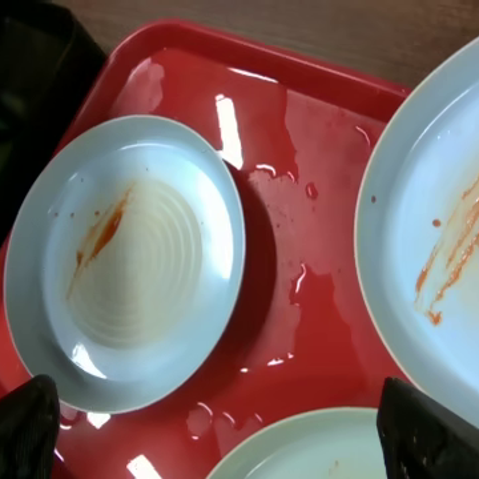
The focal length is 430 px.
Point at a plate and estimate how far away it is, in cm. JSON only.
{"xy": [125, 254], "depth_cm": 28.3}
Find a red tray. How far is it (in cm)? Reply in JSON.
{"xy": [300, 359], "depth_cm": 22.3}
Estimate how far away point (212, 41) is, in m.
0.282
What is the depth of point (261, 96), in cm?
26.9
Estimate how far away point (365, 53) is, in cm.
24.8
